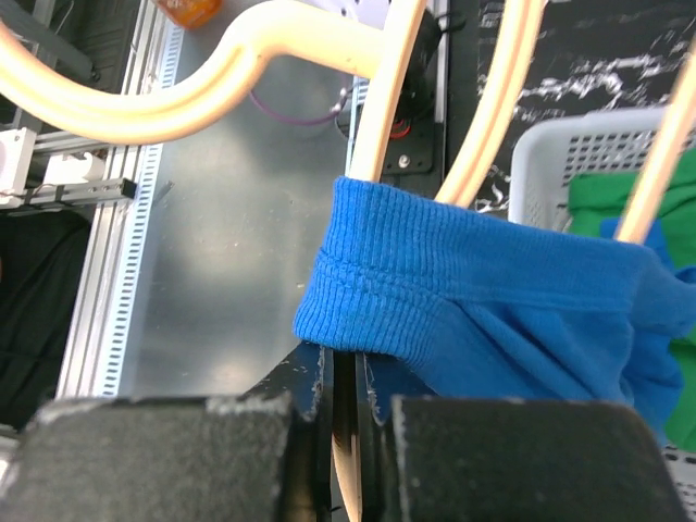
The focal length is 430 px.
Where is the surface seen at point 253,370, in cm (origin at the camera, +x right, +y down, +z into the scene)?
(-13.0, 13.8, 56.1)

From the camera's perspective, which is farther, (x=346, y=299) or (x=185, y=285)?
(x=185, y=285)

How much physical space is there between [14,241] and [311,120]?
0.64 meters

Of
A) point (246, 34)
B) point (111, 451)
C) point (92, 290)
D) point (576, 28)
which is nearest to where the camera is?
point (111, 451)

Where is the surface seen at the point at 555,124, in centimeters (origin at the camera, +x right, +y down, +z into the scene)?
(18.8, -13.1, 39.2)

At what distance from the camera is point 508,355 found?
0.12 metres

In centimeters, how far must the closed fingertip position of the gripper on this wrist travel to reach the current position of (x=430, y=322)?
4.9

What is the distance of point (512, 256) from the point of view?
115mm

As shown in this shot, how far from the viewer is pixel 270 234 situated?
1.955ft

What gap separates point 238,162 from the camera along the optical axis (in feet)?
2.11

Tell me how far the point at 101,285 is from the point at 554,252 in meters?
0.74

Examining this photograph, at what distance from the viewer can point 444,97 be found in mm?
550

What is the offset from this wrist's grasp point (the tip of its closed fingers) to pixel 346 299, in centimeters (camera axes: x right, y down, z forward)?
(0.0, -1.1, -4.9)

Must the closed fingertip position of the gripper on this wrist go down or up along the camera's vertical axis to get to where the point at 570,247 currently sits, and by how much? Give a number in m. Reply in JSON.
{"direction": "up", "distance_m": 0.025}

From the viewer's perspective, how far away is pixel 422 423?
0.04 meters

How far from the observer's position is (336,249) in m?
0.10

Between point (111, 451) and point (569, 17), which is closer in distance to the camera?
point (111, 451)

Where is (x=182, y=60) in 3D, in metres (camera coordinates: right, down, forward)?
(-0.295, -0.356, 0.732)

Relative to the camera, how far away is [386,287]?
0.328 feet

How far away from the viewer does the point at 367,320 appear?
0.10m

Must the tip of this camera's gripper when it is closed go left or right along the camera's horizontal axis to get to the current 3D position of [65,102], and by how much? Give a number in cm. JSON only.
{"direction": "left", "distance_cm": 5.6}

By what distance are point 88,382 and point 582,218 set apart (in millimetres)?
716

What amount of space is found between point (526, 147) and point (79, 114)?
1.277 ft

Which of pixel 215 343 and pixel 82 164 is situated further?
pixel 82 164

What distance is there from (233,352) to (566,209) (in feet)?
1.47

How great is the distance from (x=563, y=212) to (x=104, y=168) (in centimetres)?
73.7

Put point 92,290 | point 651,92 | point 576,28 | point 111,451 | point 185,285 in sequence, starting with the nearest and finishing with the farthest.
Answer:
point 111,451, point 651,92, point 576,28, point 185,285, point 92,290
